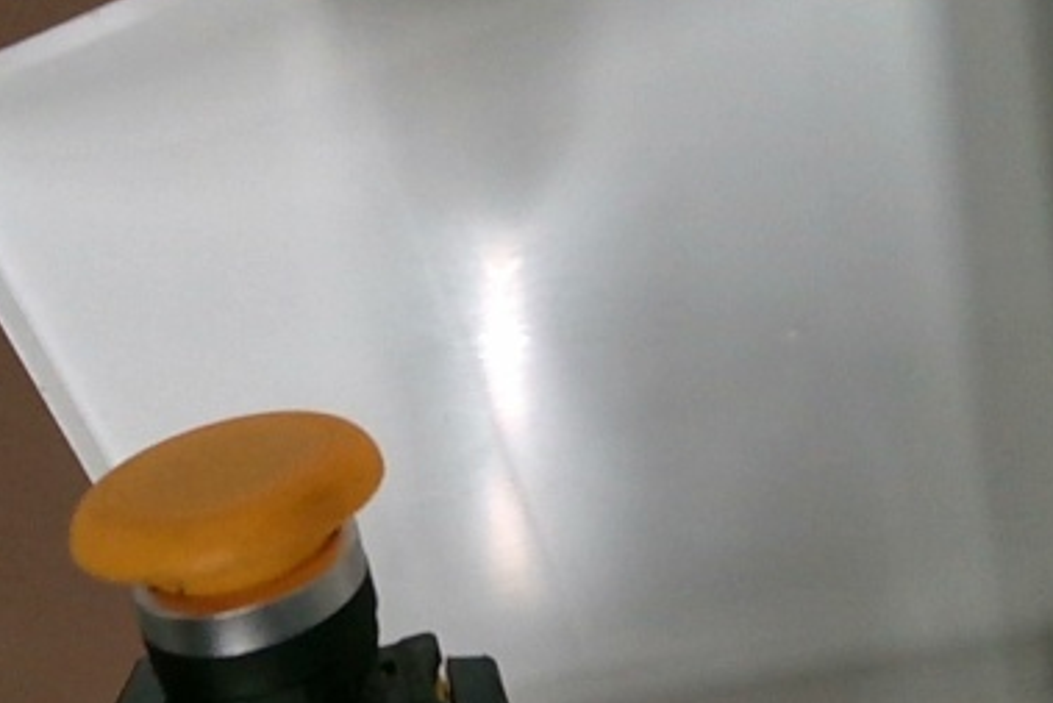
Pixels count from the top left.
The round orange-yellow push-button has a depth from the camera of 12.7 cm.
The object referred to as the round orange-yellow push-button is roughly 3.9 cm long.
